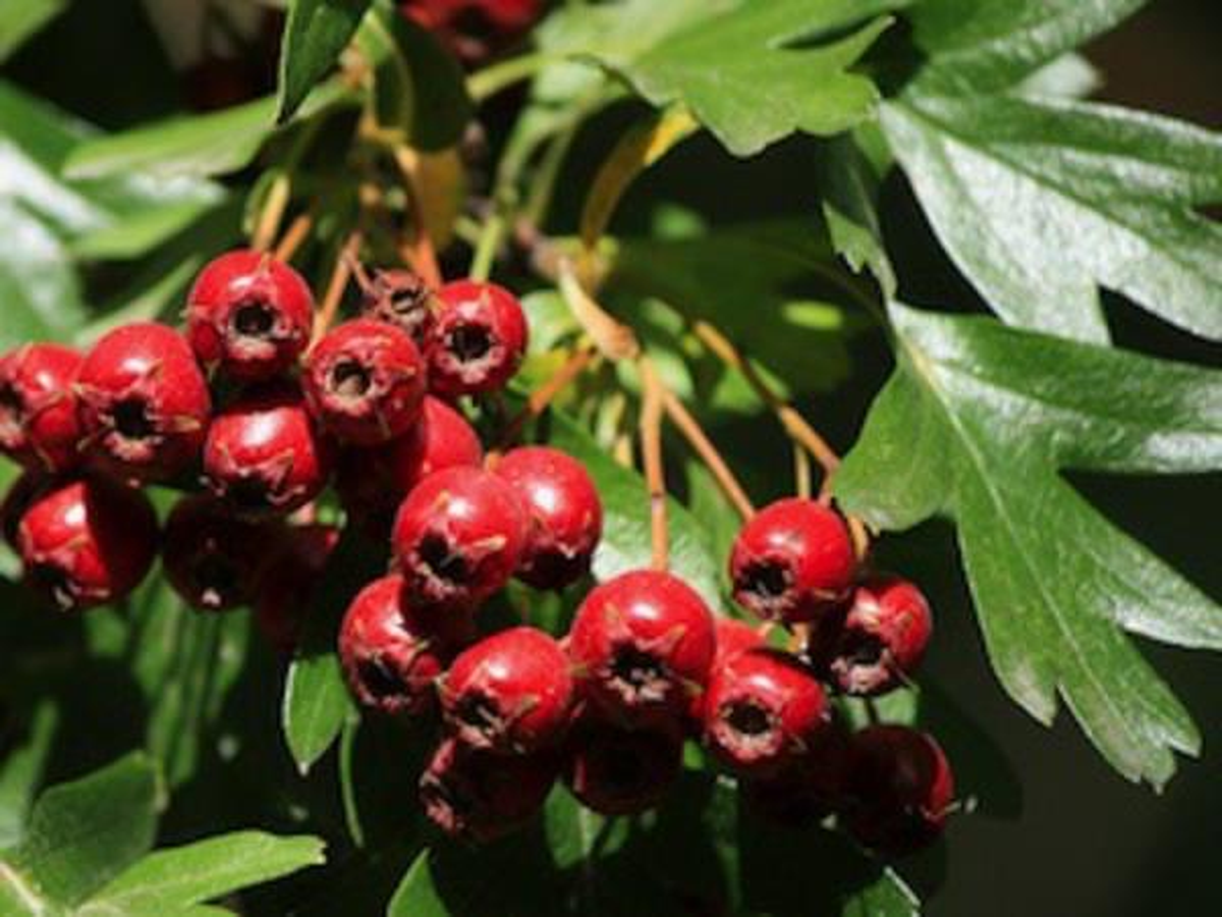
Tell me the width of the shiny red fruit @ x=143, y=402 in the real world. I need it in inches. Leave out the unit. 0.3
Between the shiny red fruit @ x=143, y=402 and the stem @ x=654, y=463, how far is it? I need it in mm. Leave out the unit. 37
